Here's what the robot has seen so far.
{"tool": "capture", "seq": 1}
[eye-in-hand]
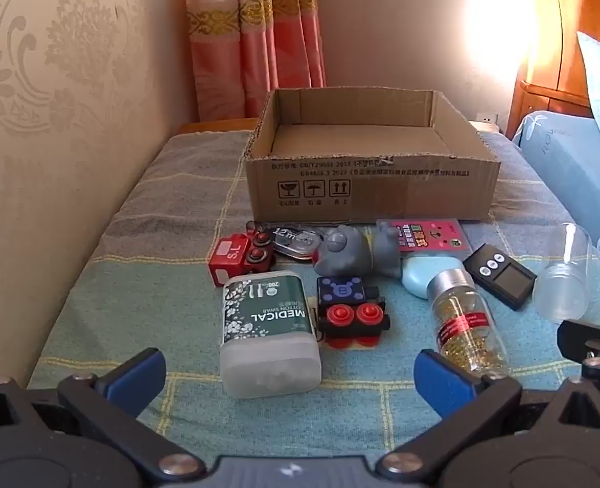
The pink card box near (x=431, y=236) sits 14 inches from the camera.
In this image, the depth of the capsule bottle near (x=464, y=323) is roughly 9 inches.
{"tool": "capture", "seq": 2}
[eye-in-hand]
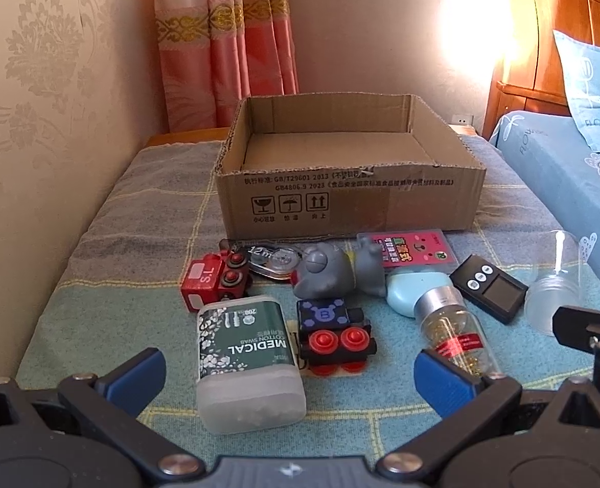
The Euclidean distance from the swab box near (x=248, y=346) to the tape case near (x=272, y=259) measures 5 inches.
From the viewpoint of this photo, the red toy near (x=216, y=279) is 12 inches away.
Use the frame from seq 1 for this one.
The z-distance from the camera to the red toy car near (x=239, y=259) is 12 inches.
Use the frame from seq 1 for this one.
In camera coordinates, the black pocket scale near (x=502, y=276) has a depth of 12 inches.
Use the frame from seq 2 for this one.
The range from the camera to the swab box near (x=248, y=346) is 9 inches.
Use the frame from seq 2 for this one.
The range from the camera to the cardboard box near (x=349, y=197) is 13 inches.
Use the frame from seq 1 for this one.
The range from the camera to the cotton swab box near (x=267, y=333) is 9 inches.
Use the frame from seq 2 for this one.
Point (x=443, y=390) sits 4 inches from the camera.
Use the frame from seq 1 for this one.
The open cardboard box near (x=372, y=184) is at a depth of 14 inches.
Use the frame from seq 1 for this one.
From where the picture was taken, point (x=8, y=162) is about 10 inches away.
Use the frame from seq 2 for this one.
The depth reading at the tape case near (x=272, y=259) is 13 inches.
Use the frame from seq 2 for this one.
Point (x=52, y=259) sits 14 inches from the camera.
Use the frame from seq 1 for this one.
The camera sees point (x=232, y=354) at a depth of 9 inches.
